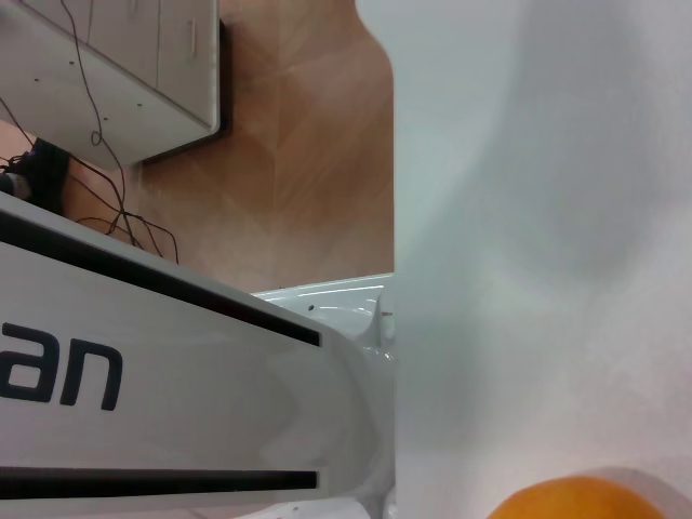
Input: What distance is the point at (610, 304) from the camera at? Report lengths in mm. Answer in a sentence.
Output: The point at (610, 304) appears at a camera distance of 287 millimeters.
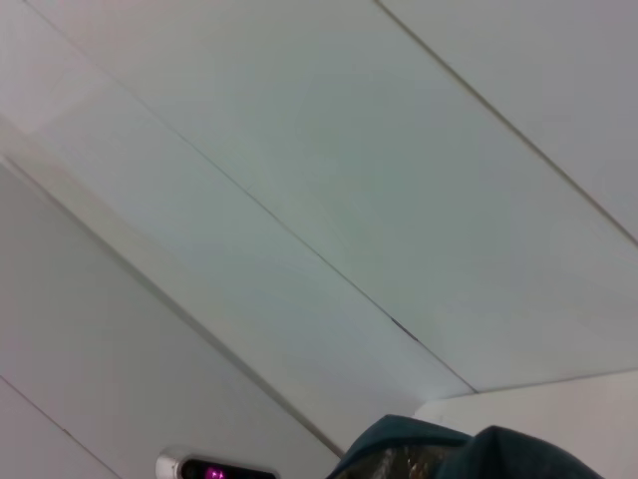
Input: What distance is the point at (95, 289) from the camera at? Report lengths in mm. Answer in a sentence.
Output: The point at (95, 289) appears at a camera distance of 1388 millimeters.
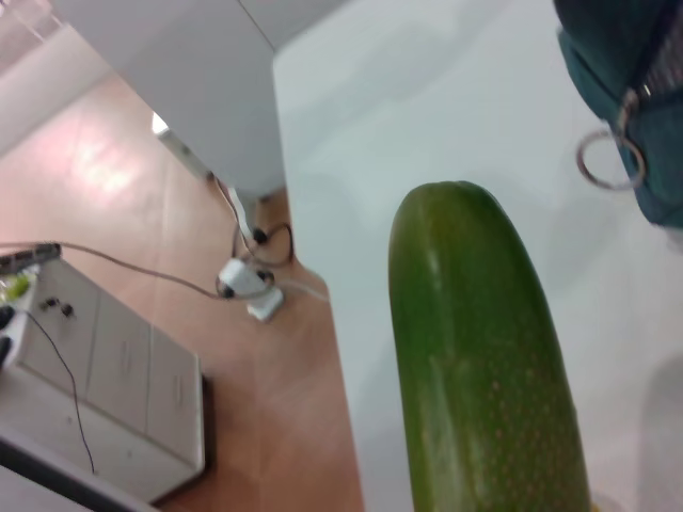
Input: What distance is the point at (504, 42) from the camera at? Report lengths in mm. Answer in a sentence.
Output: The point at (504, 42) appears at a camera distance of 589 millimeters.
